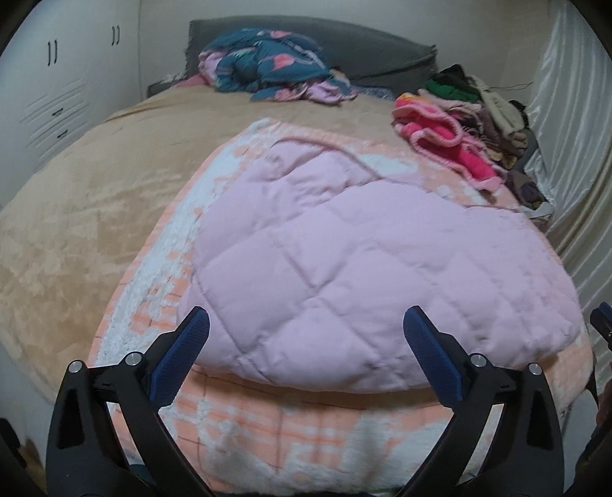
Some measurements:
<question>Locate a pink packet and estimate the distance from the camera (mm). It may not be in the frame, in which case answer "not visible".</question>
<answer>not visible</answer>
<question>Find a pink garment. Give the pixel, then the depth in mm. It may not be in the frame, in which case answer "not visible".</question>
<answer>x=445, y=140, 656 millimeters</answer>
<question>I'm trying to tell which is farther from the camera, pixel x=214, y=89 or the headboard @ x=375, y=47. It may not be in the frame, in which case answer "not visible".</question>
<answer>The headboard @ x=375, y=47</answer>
